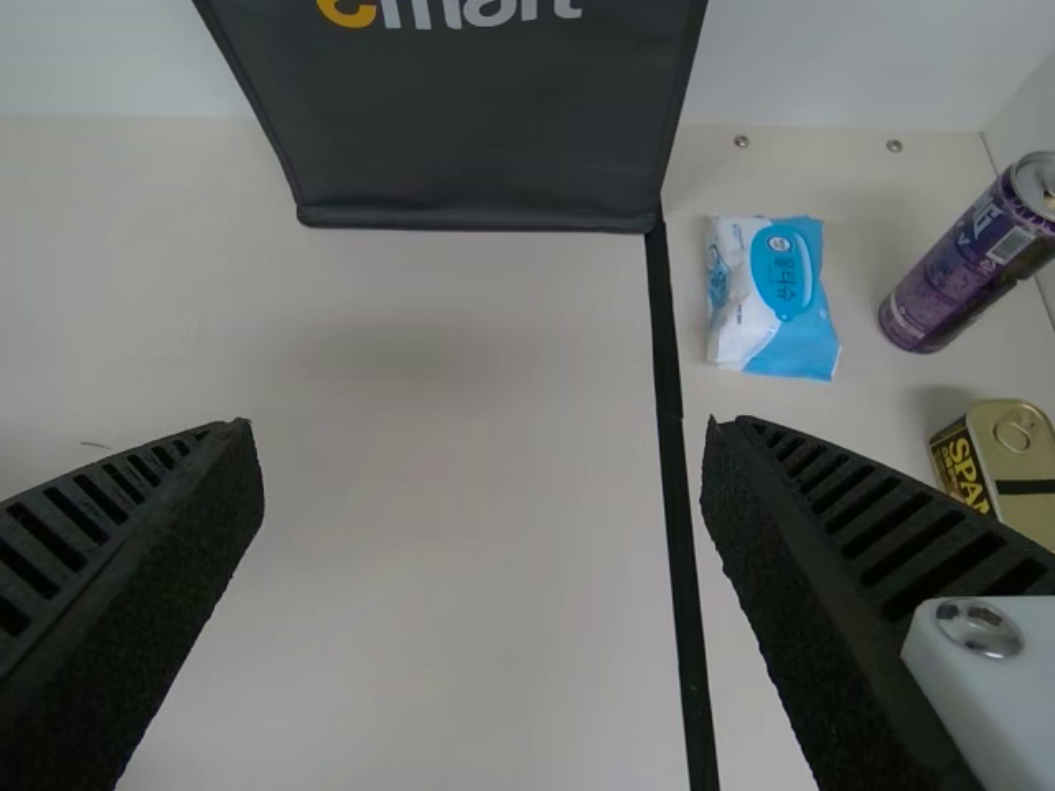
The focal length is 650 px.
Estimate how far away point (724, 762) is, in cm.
38.0
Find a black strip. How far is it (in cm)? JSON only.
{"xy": [701, 750], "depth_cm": 38.2}
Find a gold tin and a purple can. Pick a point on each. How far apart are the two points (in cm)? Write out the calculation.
Gold tin: at (994, 457), depth: about 41.4 cm
Purple can: at (998, 246), depth: about 38.9 cm
Gap across the image: about 13.2 cm
Depth gap = 41.4 - 38.9 = 2.5 cm
Straight-line distance = sqrt(gap across the image^2 + depth gap^2) = sqrt(13.2^2 + 2.5^2) = 13.4 cm
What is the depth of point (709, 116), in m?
0.59
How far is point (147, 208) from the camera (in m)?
0.54
